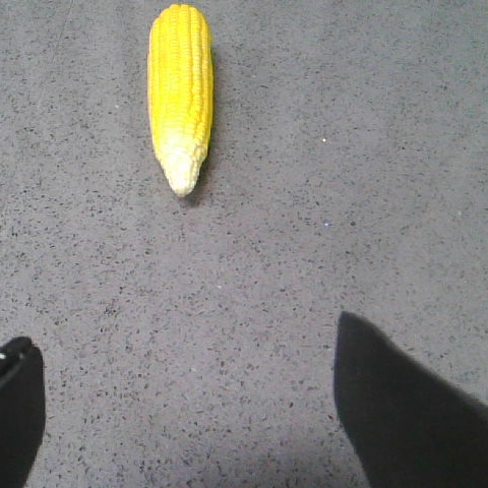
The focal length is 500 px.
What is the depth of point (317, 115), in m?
0.40
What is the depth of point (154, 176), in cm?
36.1
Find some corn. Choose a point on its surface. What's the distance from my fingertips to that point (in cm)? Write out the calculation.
Where the fingertips would meet: at (195, 369), depth ≈ 11.7 cm
Corn: at (180, 65), depth ≈ 36.4 cm
Ahead = object depth − fingertip depth = 36.4 − 11.7 = 24.7 cm
Right of the fingertips ≈ -0.5 cm
Down from the fingertips ≈ -15.3 cm
Straight-line distance = √(ahead² + right² + down²) = √(24.7² + (-0.5)² + (-15.3)²) = 29.1 cm
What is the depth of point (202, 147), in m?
0.34
